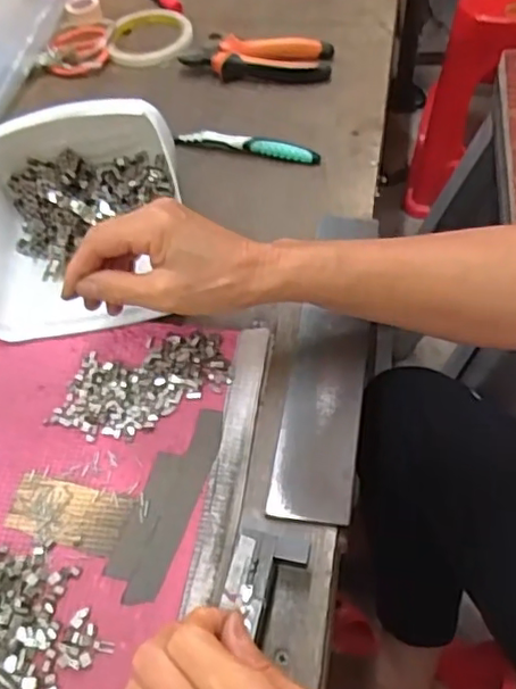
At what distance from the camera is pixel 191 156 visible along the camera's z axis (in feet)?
1.949

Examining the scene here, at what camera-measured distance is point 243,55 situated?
2.114 ft

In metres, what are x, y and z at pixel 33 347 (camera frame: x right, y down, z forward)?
(-0.160, 0.001, 0.475)

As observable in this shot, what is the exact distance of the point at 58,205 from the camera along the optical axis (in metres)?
0.531

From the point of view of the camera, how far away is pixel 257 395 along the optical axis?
43.4 centimetres

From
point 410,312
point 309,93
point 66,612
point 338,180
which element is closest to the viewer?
point 66,612

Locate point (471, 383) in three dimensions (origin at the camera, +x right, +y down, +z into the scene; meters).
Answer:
(0.216, 0.039, 0.680)

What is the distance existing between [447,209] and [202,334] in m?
0.523

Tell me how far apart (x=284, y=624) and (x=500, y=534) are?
0.289 m

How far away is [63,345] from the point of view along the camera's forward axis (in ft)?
1.555

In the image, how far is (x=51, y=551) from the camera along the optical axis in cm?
39.1

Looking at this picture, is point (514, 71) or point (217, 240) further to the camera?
point (514, 71)

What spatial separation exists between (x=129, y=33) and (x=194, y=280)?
0.467m

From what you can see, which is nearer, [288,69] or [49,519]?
[49,519]

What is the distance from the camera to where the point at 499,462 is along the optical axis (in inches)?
24.46

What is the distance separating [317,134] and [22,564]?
1.386 feet

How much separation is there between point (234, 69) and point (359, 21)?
0.162m

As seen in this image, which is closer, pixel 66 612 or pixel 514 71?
pixel 66 612

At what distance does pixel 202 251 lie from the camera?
15.39 inches

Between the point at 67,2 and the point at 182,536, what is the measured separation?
2.031 ft

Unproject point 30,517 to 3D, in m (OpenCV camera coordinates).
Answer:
(-0.137, 0.103, 0.404)

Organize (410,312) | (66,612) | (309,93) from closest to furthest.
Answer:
(66,612)
(410,312)
(309,93)

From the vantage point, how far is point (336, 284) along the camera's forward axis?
0.402 m
